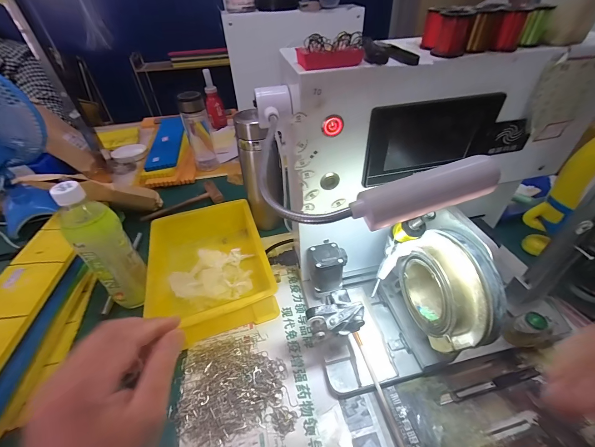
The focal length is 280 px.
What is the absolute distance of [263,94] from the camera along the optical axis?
26.2 cm

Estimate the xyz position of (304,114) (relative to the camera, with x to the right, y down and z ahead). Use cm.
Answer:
(0.7, -9.6, 24.1)

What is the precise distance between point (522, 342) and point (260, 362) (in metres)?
0.35

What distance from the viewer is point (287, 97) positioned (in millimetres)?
265

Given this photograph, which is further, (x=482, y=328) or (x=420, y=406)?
(x=420, y=406)

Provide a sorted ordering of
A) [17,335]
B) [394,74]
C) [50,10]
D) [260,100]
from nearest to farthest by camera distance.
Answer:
[394,74]
[260,100]
[17,335]
[50,10]

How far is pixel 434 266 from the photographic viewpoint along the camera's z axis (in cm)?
26.2

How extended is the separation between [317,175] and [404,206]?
5.54 inches

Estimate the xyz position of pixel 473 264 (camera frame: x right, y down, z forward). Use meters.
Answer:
(0.156, 0.036, 0.242)

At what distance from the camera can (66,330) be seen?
41.8 cm

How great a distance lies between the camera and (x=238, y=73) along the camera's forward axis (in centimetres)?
69.9

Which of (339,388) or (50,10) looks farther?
(50,10)

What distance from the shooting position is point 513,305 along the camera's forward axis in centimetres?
39.9

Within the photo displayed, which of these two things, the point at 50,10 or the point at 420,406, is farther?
the point at 50,10

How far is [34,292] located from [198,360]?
0.24 meters

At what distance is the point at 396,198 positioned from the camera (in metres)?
0.16

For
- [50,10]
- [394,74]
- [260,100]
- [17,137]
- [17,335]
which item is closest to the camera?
[394,74]

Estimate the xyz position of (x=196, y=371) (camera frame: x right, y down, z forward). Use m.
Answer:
(-0.137, 0.201, 0.376)

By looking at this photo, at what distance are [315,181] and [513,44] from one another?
8.55 inches

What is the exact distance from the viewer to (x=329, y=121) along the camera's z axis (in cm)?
25.0

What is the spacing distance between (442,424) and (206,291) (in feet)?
1.17

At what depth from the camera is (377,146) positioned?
10.81 inches

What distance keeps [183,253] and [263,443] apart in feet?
1.11
